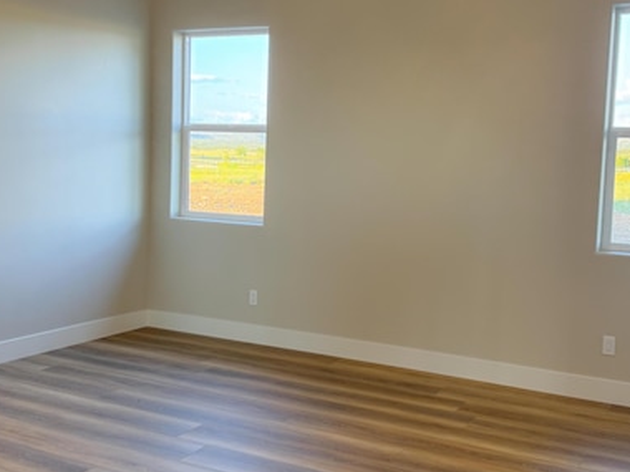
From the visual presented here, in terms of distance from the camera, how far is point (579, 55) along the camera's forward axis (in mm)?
4014

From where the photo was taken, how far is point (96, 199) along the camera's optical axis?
17.2 feet

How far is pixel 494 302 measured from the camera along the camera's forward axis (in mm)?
4389

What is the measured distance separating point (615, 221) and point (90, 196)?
3712 millimetres

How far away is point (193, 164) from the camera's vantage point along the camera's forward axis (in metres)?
5.65

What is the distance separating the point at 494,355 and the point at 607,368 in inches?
27.3

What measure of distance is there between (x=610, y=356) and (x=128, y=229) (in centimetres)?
371

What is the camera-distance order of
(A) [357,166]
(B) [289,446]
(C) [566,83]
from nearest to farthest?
1. (B) [289,446]
2. (C) [566,83]
3. (A) [357,166]

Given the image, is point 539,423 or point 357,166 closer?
point 539,423

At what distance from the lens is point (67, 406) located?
3.86 metres

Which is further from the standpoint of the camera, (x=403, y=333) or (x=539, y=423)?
(x=403, y=333)

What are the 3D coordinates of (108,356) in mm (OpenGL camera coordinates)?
(-1437, -842, -4860)

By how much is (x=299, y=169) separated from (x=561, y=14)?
6.84 ft

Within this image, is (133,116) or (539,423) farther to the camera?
(133,116)

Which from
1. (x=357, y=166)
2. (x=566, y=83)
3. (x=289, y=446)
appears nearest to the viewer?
(x=289, y=446)

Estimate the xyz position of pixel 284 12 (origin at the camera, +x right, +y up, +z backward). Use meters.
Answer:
(-0.22, 1.65, -4.96)

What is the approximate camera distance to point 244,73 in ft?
17.5

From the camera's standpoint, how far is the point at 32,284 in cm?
482

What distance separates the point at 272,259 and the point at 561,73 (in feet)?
8.02

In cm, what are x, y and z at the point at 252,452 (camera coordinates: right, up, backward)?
(-29, -103, -328)

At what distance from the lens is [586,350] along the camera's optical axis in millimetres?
4146

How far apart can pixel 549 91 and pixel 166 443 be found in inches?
117

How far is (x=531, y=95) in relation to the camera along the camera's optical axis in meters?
4.17
